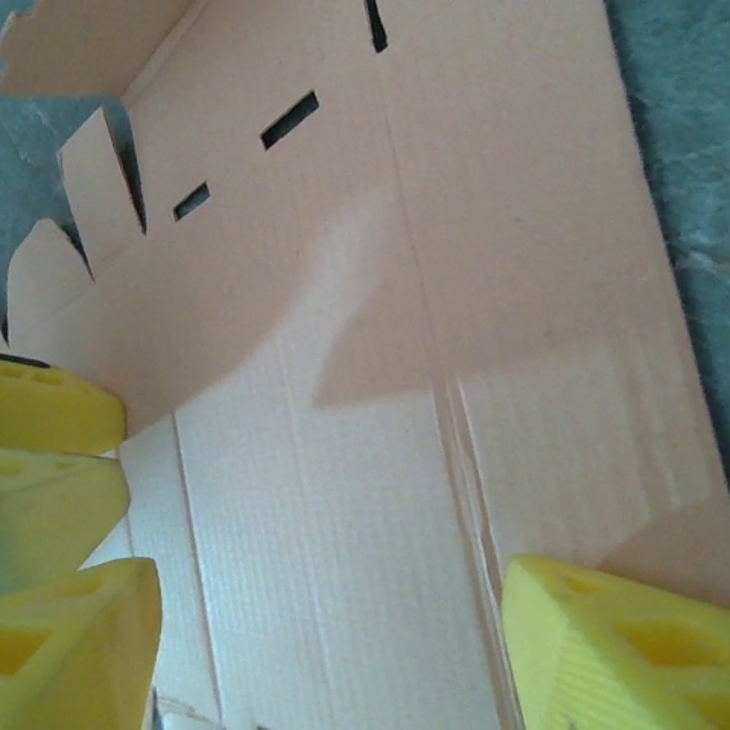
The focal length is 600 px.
**by how far is the paper box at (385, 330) above or below the gripper axis in the wrist cam image
A: down 2.4 centimeters
B: up 2.4 centimeters**
B

**Figure out whether the paper box lies left or right of the hand.
A: right
B: left**
A

